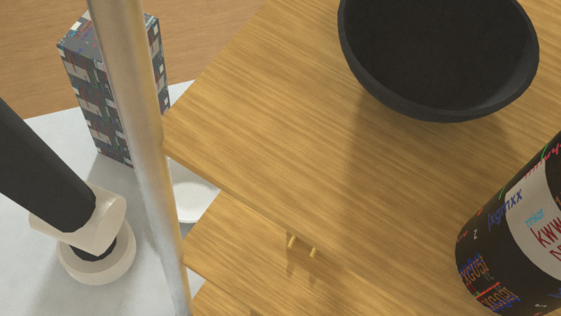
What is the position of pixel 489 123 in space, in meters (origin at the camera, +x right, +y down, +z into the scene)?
(0.115, -0.019, 0.308)

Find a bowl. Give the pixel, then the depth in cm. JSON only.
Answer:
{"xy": [440, 54], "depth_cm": 32.3}

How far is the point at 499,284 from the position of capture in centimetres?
23.4

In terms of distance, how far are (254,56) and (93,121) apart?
0.36m

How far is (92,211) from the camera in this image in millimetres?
508

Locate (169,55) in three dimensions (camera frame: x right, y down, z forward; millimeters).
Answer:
(-374, -347, 1903)

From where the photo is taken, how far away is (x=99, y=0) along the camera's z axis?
188 millimetres

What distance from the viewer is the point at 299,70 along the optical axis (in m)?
0.31

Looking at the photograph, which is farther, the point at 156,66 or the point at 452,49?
the point at 156,66

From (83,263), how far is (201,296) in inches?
5.08

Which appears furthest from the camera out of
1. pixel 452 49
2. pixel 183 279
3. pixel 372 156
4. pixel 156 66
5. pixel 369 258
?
pixel 156 66

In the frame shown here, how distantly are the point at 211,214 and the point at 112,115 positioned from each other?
0.19 meters

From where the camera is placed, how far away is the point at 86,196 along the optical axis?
48.4 centimetres

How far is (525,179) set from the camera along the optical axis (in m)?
0.20

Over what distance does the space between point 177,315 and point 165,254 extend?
20.1 cm

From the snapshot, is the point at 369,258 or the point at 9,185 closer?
the point at 369,258

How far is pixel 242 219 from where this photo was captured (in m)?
0.46

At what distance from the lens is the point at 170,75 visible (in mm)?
1864
